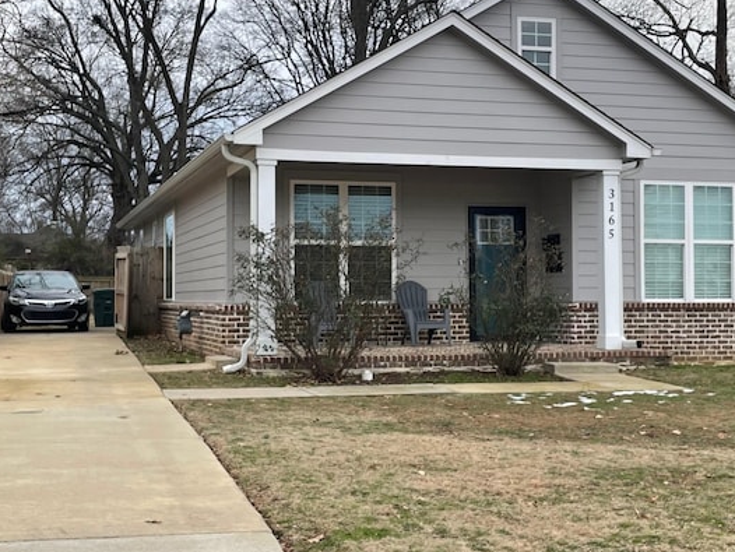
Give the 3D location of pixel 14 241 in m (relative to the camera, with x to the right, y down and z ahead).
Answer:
(-19.05, -1.89, 51.43)

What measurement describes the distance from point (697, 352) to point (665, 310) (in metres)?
0.82

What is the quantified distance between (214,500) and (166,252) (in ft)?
48.4

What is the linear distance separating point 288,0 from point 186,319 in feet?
67.1

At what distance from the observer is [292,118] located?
39.4 feet

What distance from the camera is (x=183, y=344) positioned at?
16283 millimetres

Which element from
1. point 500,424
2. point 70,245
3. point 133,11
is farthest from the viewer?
point 70,245

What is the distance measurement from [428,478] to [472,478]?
0.90 ft

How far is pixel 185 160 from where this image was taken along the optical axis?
33.6 metres

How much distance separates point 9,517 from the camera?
488 cm

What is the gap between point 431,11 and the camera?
30.2m

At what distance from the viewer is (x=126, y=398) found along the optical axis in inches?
379

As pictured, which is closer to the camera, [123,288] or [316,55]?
[123,288]

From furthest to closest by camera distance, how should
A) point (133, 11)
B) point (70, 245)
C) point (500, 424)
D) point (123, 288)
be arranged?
point (70, 245), point (133, 11), point (123, 288), point (500, 424)

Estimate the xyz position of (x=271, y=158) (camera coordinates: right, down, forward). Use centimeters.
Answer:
(-119, -146, 1187)

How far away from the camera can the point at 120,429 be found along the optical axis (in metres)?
7.70

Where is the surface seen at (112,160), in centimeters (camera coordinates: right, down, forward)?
(-945, -430, 3528)

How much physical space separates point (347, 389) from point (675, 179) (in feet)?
22.8

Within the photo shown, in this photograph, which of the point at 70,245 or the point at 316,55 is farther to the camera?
the point at 70,245

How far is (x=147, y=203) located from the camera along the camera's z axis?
19.9 meters

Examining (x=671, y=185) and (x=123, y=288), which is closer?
(x=671, y=185)

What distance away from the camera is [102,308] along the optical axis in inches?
1038

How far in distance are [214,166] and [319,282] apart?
3.70 m
